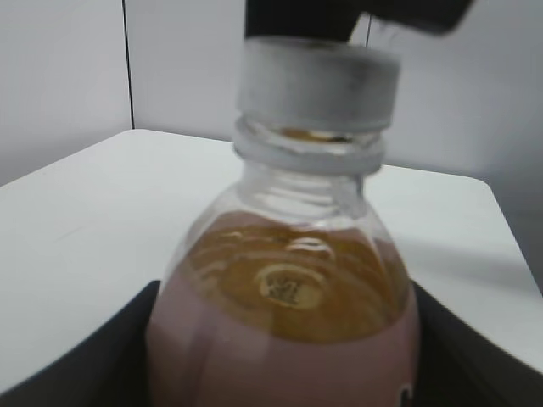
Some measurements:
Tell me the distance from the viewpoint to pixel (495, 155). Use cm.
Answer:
About 62.7 centimeters
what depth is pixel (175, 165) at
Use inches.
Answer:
About 24.0 inches
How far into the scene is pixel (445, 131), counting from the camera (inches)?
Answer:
About 24.9 inches
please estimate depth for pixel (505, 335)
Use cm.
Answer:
About 33.1 centimeters
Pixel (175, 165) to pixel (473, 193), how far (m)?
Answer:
About 0.422 meters
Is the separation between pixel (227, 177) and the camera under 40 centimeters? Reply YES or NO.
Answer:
NO
